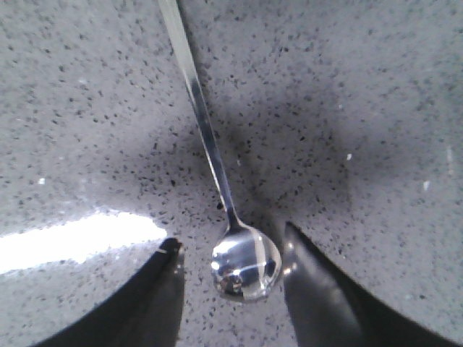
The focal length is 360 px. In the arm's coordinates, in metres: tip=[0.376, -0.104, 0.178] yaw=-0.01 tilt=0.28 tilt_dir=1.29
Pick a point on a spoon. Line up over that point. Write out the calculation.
Spoon: at (247, 259)
Going straight down, the gripper lands at: (226, 214)
Offset right in the image ≈ 0.011 m
Offset up in the image ≈ -0.025 m
Image right, in the arm's axes = (cos(yaw), sin(yaw)) = (cos(-0.01), sin(-0.01)) = (1.000, -0.010)
Image up, in the arm's axes = (-sin(yaw), cos(yaw)) = (0.010, 1.000)
Move = offset right · image right + offset up · image up = 0.011 · (1.000, -0.010) + (-0.025) · (0.010, 1.000) = (0.011, -0.025) m
Goal = tip + move = (0.376, -0.104) + (0.011, -0.025) = (0.387, -0.129) m
Length of the move = √(0.011² + (-0.025)²) = 0.027 m
Lined up already (within 0.02 m)? 0.027 ≥ 0.02, so no
